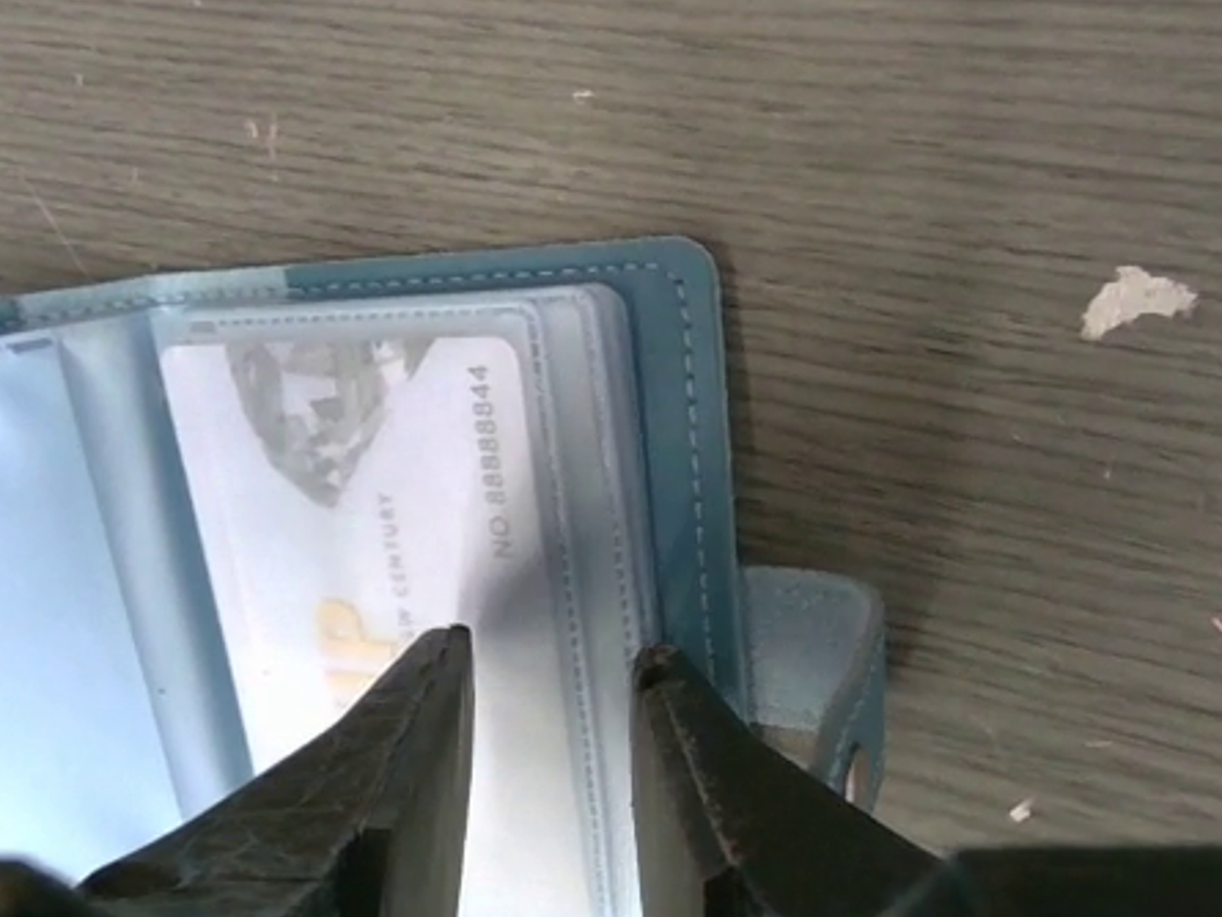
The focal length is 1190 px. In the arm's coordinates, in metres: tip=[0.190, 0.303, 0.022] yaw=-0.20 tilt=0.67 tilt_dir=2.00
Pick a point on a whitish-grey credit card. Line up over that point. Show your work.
Whitish-grey credit card: pixel (377, 523)
Where the gripper would land: (550, 665)
Error right in the image ~ -0.023 m
Error up in the image ~ 0.016 m
Image right, in the arm's axes = (cos(yaw), sin(yaw)) = (cos(-0.20), sin(-0.20)) = (0.980, -0.199)
Image up, in the arm's axes = (-sin(yaw), cos(yaw)) = (0.199, 0.980)
Move = error right * image right + error up * image up = -0.023 * (0.980, -0.199) + 0.016 * (0.199, 0.980) = (-0.019, 0.020) m
New position = tip + move = (0.190, 0.303) + (-0.019, 0.020) = (0.171, 0.323) m
Length of the move = sqrt((-0.019)**2 + 0.020**2) = 0.028 m
Lined up before the move (within 0.02 m)? 0.028 >= 0.02, so no
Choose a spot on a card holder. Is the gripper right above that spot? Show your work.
Card holder: pixel (31, 539)
Where the gripper would land: (550, 665)
Error right in the image ~ -0.070 m
Error up in the image ~ 0.010 m
Image right, in the arm's axes = (cos(yaw), sin(yaw)) = (cos(-0.20), sin(-0.20)) = (0.980, -0.199)
Image up, in the arm's axes = (-sin(yaw), cos(yaw)) = (0.199, 0.980)
Move = error right * image right + error up * image up = -0.070 * (0.980, -0.199) + 0.010 * (0.199, 0.980) = (-0.067, 0.024) m
New position = tip + move = (0.190, 0.303) + (-0.067, 0.024) = (0.123, 0.327) m
Length of the move = sqrt((-0.067)**2 + 0.024**2) = 0.071 m
Lined up (within 0.02 m)? 0.071 >= 0.02, so no
